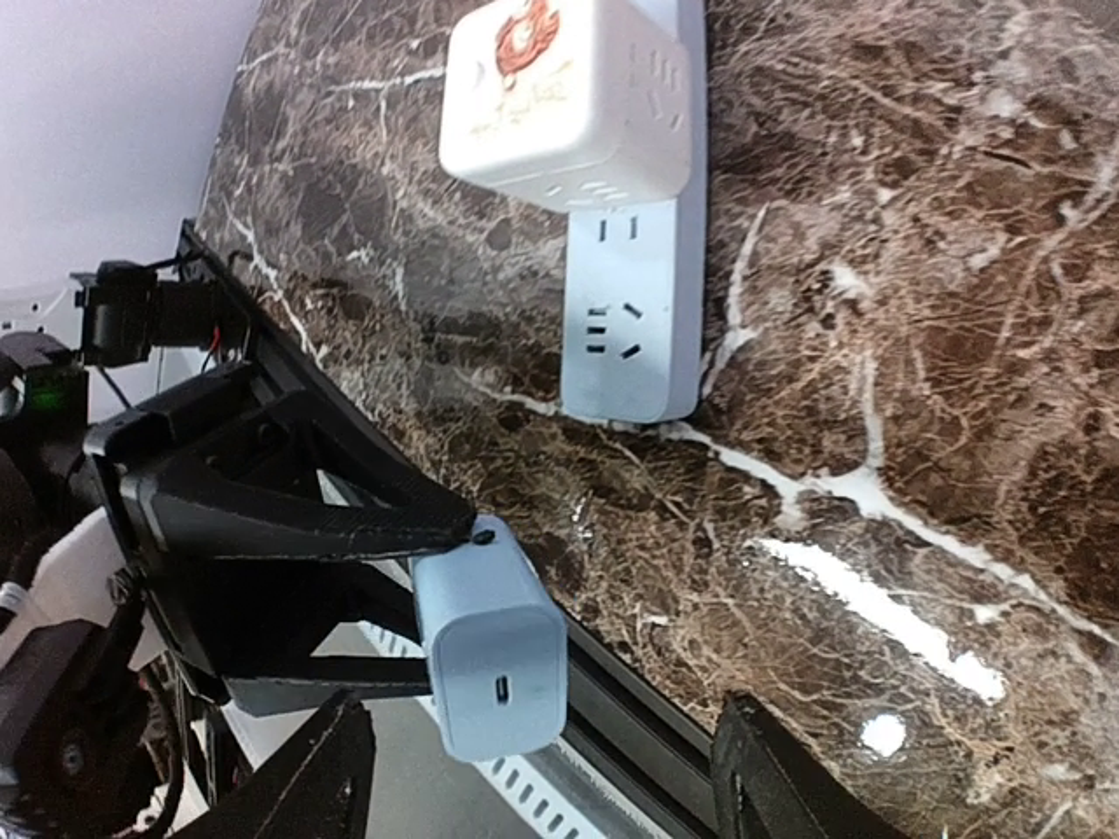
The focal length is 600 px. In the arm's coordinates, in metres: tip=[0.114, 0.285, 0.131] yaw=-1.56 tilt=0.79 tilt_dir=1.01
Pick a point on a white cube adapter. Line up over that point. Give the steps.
White cube adapter: at (492, 624)
Going straight down, the gripper lands at: (785, 558)
Error right in the image ≈ -0.016 m
Error up in the image ≈ 0.014 m (measured in the arm's xy plane; from this camera angle, the point appears below the landing spot)
Image right, in the arm's axes = (cos(yaw), sin(yaw)) = (cos(-1.56), sin(-1.56)) = (0.011, -1.000)
Image up, in the arm's axes = (-sin(yaw), cos(yaw)) = (1.000, 0.011)
Move = error right × image right + error up × image up = -0.016 × (0.011, -1.000) + 0.014 × (1.000, 0.011) = (0.014, 0.016) m
Goal = tip + move = (0.114, 0.285) + (0.014, 0.016) = (0.128, 0.301) m
Length of the move = √(0.014² + 0.016²) = 0.021 m
Lined up to begin with (within 0.02 m)? 0.021 ≥ 0.02, so no
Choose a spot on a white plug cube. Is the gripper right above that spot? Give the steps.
White plug cube: at (569, 91)
Going straight down, the gripper lands at: (785, 558)
Error right in the image ≈ -0.024 m
Error up in the image ≈ 0.130 m
Image right, in the arm's axes = (cos(yaw), sin(yaw)) = (cos(-1.56), sin(-1.56)) = (0.011, -1.000)
Image up, in the arm's axes = (-sin(yaw), cos(yaw)) = (1.000, 0.011)
Move = error right × image right + error up × image up = -0.024 × (0.011, -1.000) + 0.130 × (1.000, 0.011) = (0.130, 0.025) m
Goal = tip + move = (0.114, 0.285) + (0.130, 0.025) = (0.244, 0.310) m
Length of the move = √(0.130² + 0.025²) = 0.132 m
Lined up (within 0.02 m)? 0.132 ≥ 0.02, so no
